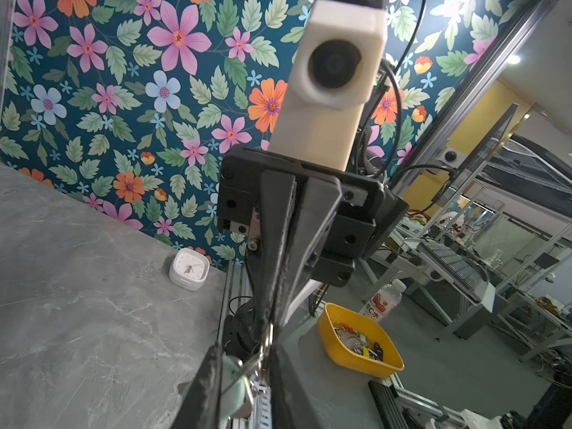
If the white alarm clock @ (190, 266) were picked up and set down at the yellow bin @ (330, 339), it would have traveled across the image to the right.
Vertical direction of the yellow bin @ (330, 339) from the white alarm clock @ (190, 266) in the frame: down
